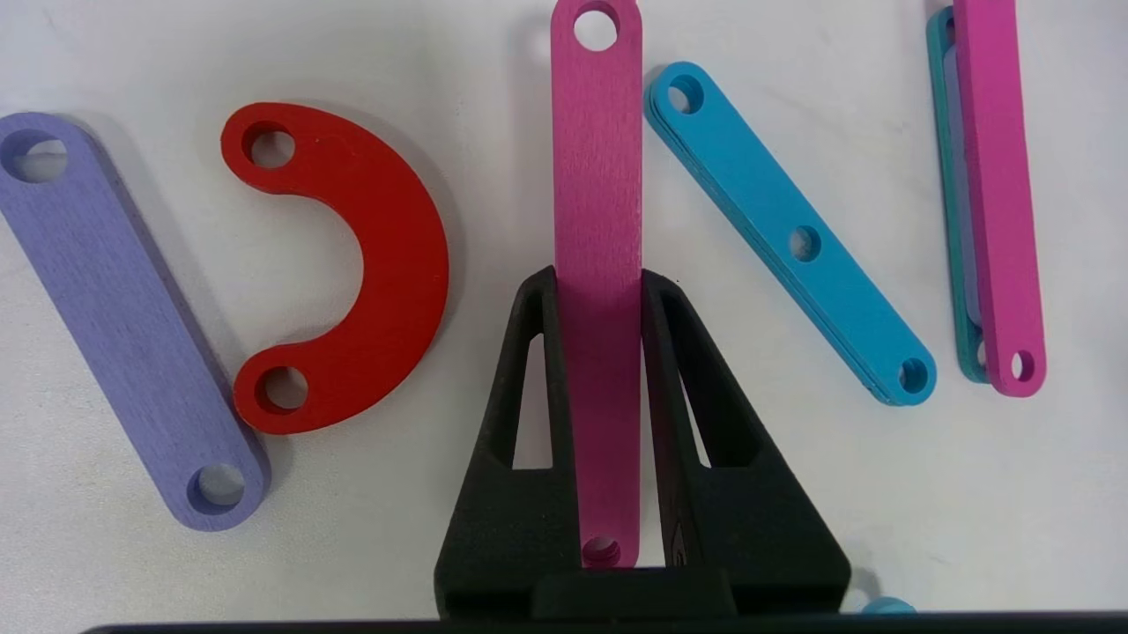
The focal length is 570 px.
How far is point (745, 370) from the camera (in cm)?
15.4
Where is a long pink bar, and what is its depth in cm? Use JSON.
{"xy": [598, 166], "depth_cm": 11.6}
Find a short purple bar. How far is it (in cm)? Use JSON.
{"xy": [124, 318], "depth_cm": 11.2}
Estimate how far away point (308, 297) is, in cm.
12.5
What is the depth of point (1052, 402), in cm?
18.4
